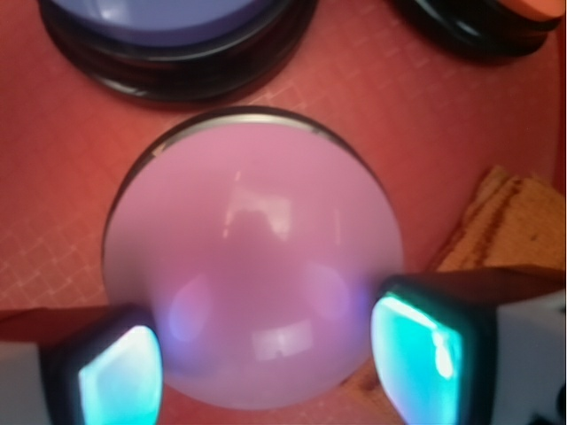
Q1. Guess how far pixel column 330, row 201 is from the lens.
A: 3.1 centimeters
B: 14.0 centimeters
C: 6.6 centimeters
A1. C

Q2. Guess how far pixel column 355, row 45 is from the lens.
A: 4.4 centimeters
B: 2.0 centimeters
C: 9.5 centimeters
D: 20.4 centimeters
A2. C

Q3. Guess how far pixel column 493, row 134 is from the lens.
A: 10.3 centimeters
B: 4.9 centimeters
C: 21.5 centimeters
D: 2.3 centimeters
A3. A

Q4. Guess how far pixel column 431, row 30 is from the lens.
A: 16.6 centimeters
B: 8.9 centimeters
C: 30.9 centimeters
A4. B

